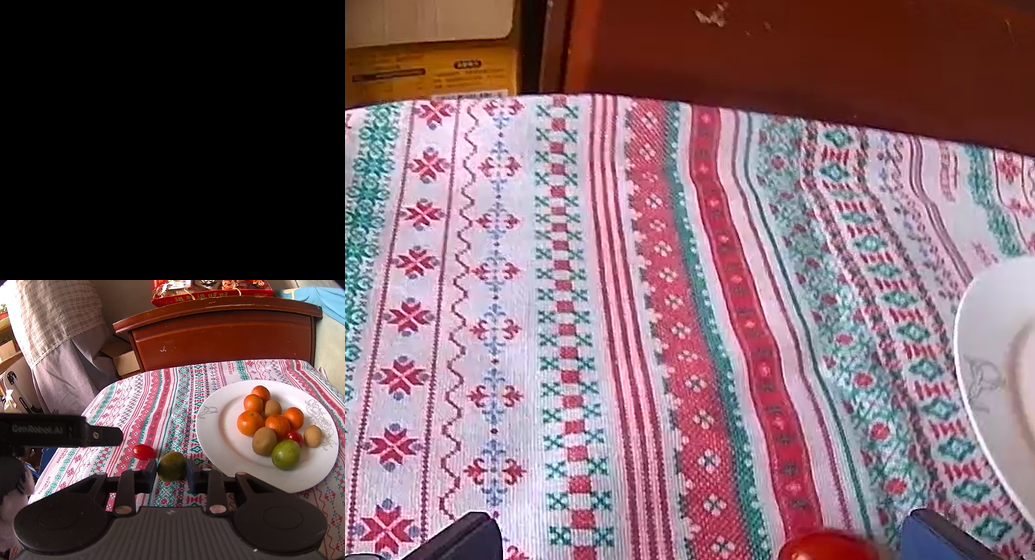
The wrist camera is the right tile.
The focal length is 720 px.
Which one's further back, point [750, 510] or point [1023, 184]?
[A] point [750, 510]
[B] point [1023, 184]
B
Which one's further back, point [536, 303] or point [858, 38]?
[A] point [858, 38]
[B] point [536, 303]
A
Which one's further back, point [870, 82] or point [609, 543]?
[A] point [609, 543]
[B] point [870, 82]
B
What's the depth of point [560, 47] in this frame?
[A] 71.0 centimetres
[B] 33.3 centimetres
B
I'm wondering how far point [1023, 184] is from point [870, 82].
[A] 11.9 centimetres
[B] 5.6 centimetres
A
